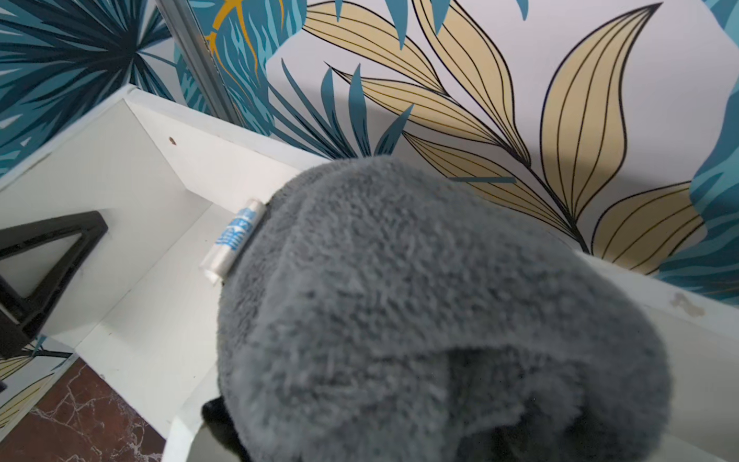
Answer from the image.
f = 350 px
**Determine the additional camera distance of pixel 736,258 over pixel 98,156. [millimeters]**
148mm

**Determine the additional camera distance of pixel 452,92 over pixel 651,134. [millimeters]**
71mm

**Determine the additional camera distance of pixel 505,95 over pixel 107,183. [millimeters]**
143mm

